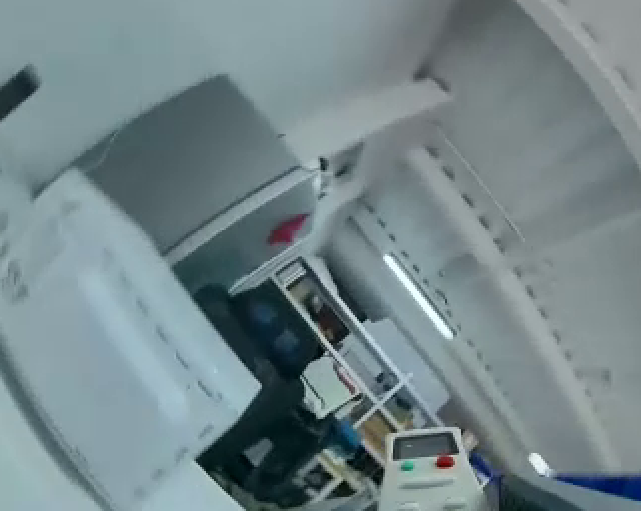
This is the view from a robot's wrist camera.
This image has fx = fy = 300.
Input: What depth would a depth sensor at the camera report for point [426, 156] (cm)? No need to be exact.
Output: 240 cm
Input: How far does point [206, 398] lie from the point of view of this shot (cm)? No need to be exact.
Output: 37 cm
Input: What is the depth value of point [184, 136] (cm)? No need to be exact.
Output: 102 cm
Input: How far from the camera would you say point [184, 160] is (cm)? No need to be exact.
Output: 99 cm
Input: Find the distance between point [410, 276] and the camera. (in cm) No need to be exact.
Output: 308 cm
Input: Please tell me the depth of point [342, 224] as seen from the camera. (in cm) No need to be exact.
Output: 410 cm
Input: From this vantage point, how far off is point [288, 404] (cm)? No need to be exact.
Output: 102 cm
